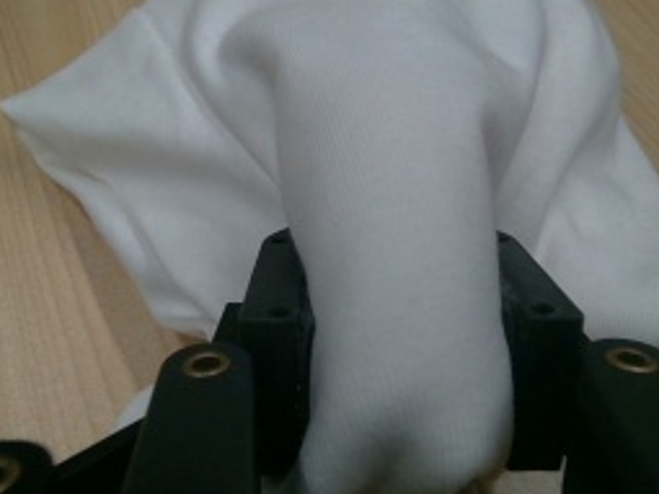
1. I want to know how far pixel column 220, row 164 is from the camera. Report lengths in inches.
~4.2 inches
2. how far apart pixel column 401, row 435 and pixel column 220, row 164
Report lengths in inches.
~2.4 inches
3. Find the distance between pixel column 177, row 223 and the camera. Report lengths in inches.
~4.6 inches
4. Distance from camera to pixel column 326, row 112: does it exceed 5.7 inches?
no
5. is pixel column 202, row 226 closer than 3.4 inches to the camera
no
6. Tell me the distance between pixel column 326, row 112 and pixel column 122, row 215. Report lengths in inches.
~2.5 inches
